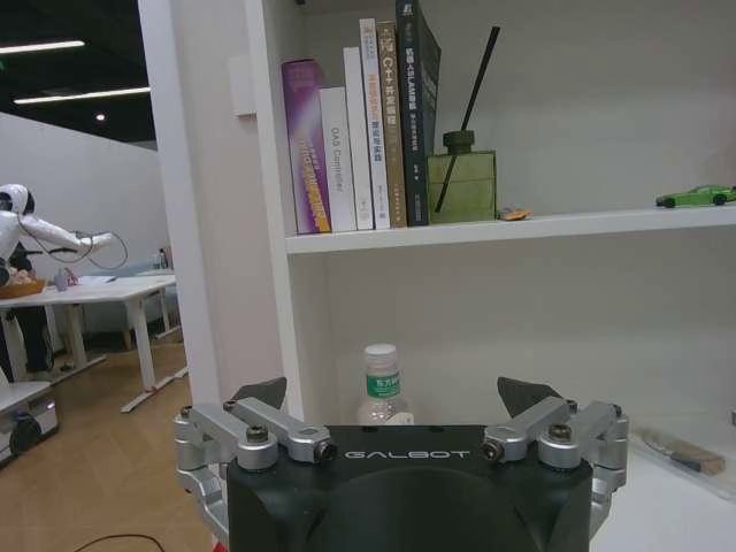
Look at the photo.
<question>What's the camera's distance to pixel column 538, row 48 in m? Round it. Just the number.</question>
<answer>0.7</answer>
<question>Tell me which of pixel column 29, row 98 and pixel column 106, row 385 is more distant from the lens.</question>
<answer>pixel column 29, row 98</answer>
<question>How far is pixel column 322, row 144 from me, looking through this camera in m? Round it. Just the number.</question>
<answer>0.5</answer>
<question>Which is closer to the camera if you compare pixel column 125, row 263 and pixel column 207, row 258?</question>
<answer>pixel column 207, row 258</answer>
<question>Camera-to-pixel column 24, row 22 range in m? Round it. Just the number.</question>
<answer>4.7</answer>
